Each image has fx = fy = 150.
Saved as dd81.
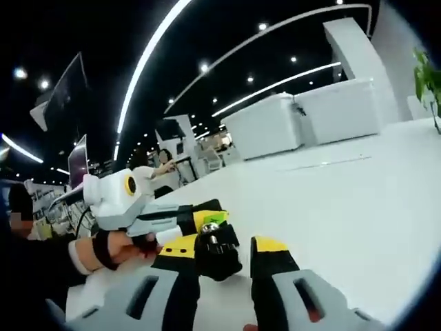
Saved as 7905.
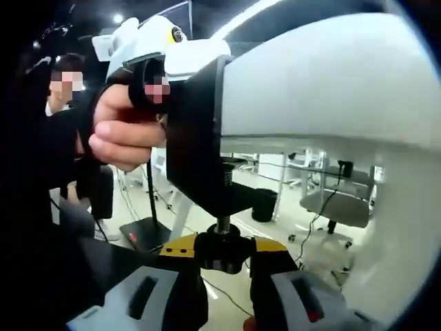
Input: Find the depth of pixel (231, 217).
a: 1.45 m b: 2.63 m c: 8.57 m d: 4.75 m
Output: a: 1.45 m
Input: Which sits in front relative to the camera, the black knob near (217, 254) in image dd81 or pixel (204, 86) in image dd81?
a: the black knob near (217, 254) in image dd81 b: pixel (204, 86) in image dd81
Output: a: the black knob near (217, 254) in image dd81
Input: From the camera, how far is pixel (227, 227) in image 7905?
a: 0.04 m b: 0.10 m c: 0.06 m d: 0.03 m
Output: b: 0.10 m
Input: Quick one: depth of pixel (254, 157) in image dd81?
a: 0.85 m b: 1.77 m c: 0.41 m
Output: a: 0.85 m
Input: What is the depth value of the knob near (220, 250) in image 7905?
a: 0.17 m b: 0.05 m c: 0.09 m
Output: c: 0.09 m
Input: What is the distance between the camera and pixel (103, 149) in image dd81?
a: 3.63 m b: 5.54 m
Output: a: 3.63 m
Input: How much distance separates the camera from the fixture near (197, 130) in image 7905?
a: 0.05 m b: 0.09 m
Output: a: 0.05 m
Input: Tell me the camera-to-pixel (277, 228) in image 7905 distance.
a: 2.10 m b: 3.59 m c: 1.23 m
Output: c: 1.23 m
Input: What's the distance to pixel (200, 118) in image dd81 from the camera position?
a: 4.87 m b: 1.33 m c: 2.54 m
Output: a: 4.87 m
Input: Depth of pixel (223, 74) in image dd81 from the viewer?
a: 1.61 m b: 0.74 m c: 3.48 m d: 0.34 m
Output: c: 3.48 m
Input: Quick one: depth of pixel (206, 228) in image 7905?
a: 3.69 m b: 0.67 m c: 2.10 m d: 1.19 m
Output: d: 1.19 m
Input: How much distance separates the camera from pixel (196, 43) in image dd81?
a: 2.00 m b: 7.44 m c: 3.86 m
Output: a: 2.00 m
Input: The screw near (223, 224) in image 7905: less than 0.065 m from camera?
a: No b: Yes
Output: a: No
